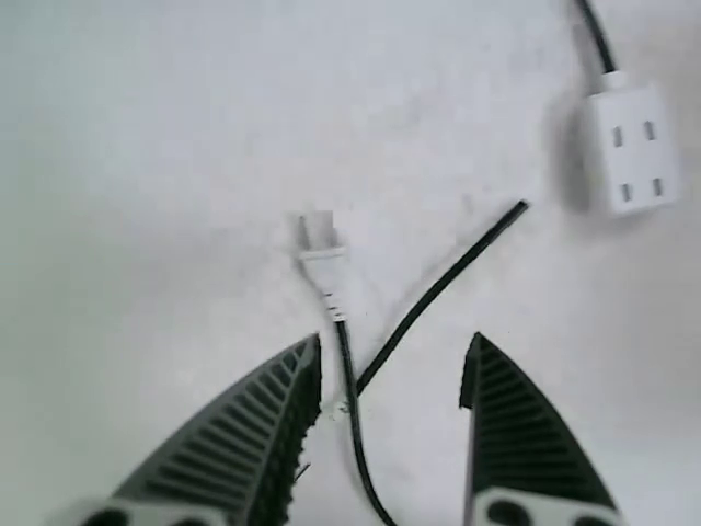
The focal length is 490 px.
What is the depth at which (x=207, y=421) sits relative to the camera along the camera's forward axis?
0.097 meters

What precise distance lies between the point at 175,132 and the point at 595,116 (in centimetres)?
19.3

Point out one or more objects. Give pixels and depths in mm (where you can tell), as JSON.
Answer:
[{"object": "loose black cable", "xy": [446, 278]}, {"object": "two-prong plug", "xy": [319, 249], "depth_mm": 243}, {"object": "outlet socket", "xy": [634, 148], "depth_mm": 216}]

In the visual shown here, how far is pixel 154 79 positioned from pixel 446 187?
0.485 ft

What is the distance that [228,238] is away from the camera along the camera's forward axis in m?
0.248

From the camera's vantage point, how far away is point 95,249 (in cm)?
25.7

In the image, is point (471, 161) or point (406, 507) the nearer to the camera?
point (471, 161)

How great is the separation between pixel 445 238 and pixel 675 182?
0.333ft

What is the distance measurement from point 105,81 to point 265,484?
225 mm

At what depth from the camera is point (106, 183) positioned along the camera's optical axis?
25.0 centimetres

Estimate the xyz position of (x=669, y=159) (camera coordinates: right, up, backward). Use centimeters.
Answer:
(13.9, 4.6, -21.5)

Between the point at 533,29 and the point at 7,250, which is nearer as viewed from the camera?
the point at 533,29

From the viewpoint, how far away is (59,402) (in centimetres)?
27.8

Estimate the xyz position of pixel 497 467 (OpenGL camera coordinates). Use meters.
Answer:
(0.025, -0.035, -0.085)

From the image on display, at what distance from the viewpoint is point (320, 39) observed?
0.737ft

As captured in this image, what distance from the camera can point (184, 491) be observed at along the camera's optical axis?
8.1 cm

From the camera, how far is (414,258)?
23.8 cm

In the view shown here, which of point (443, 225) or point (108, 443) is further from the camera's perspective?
point (108, 443)
